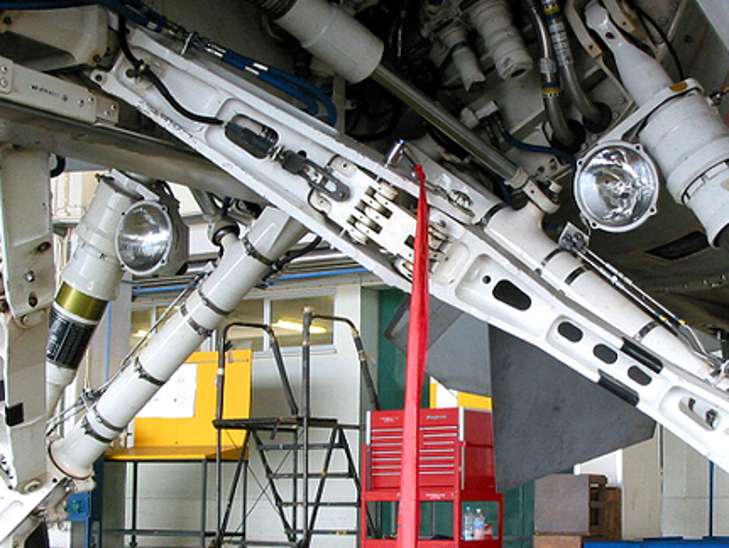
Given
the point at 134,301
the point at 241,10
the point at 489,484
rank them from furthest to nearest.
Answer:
the point at 134,301 → the point at 489,484 → the point at 241,10

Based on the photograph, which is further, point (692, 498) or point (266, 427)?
point (692, 498)

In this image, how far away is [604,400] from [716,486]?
12615mm

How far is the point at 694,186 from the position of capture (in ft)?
9.99

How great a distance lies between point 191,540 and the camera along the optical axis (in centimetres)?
1746

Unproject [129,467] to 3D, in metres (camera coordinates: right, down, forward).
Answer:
(-3.52, 2.93, 18.73)

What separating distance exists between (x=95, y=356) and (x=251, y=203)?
13410mm

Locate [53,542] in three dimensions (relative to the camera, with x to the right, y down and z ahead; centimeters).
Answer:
(-428, 372, 1727)

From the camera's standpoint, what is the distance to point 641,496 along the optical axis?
15.5m

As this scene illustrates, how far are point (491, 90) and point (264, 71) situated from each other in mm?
734

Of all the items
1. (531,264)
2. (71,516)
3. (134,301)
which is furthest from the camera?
(134,301)

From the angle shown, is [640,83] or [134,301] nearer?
[640,83]

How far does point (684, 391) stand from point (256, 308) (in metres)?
16.4

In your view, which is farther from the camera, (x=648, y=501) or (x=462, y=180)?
(x=648, y=501)

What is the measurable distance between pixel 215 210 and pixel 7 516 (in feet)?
3.97

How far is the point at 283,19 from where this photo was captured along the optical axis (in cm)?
349

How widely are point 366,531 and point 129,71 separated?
10.5 m

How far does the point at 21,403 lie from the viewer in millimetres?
3505

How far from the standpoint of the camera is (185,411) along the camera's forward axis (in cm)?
1550

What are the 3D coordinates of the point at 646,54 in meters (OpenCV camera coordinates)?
(0.78, -0.61, 3.29)

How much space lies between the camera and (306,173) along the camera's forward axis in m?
3.35

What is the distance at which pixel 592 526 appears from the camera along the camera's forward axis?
14082 mm

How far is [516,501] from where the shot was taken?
52.7 ft
